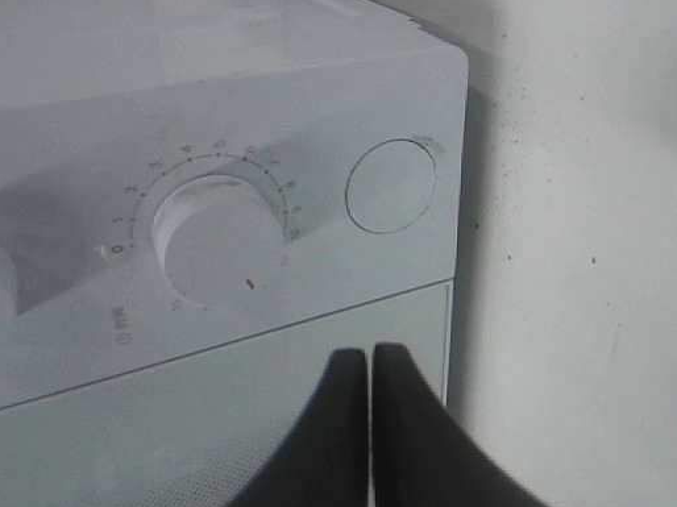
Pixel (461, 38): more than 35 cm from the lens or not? No
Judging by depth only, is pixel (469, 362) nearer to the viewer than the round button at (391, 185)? No
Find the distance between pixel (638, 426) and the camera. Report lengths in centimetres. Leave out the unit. 19.8
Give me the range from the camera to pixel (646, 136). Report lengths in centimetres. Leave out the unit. 17.7
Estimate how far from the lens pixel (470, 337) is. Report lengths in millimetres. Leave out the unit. 281
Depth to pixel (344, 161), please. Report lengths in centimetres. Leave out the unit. 21.4
